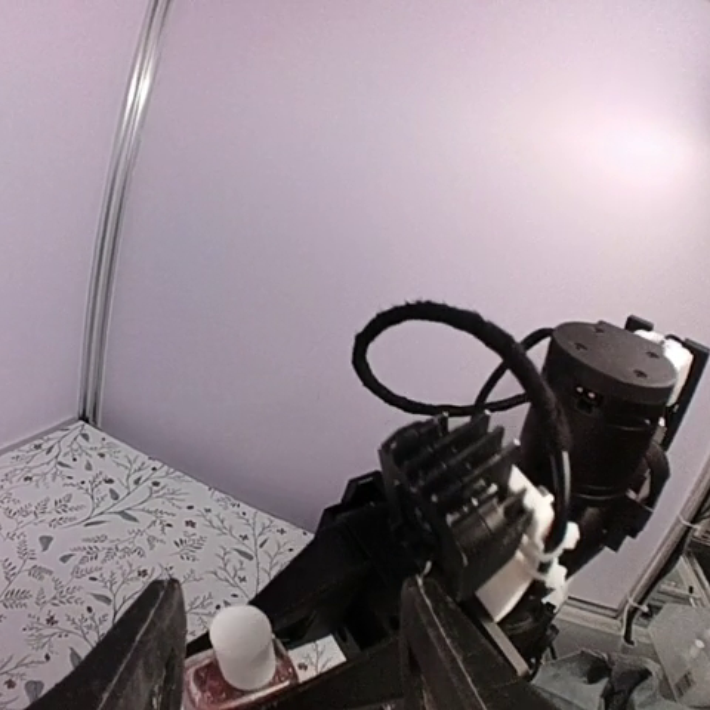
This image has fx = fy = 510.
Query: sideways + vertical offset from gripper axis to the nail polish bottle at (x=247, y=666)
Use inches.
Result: Left 0.5 in; down 2.0 in.
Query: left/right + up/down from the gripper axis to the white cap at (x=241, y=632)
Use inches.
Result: Left 0.6 in; down 1.7 in.
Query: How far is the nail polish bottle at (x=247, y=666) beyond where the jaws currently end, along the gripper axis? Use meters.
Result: Roughly 0.012 m.
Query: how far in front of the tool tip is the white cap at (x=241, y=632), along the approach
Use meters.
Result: Roughly 0.020 m.
